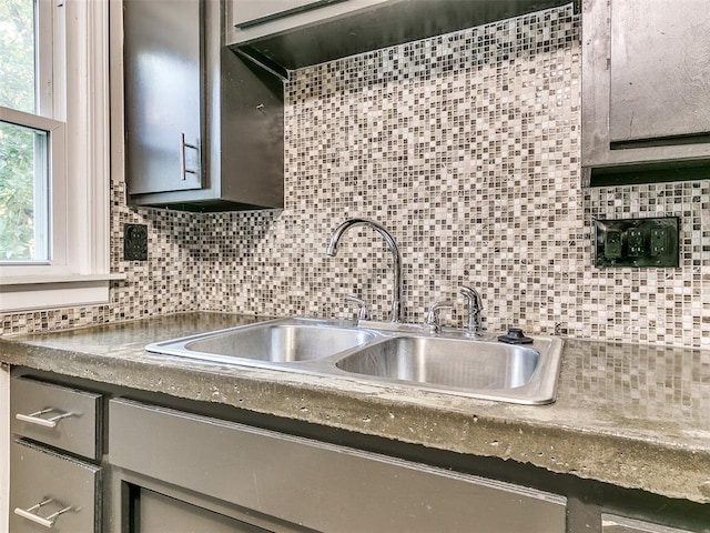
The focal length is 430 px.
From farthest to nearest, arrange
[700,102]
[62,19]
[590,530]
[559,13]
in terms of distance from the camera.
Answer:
1. [62,19]
2. [559,13]
3. [700,102]
4. [590,530]

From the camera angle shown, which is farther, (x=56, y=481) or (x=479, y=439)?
(x=56, y=481)

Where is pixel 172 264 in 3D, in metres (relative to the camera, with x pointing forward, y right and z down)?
(1.66, -0.71, -0.01)

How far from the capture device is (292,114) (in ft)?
5.07

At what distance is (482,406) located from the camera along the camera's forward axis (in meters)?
0.62

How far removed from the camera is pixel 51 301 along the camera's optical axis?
129 cm

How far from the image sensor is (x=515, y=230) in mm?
1200

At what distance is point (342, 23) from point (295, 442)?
1.10 metres

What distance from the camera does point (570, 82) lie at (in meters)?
1.14

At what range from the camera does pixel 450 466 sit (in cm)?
63

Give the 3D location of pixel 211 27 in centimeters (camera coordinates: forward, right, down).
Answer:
(131, -44, -73)

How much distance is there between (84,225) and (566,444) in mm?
1459

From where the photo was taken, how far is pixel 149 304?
62.1 inches

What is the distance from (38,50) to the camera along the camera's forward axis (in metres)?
1.33

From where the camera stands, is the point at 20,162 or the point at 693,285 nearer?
the point at 693,285

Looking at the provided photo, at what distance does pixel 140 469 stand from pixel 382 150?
108 centimetres

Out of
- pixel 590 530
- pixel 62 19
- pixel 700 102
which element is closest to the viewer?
pixel 590 530

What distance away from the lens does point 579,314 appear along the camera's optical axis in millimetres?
1135

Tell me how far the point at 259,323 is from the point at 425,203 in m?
0.65

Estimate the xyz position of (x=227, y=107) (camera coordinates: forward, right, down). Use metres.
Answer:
(1.34, -0.40, -0.50)

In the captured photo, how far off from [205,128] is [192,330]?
620 mm

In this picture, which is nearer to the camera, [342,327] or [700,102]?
[700,102]

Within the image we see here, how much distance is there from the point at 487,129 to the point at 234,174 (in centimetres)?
78
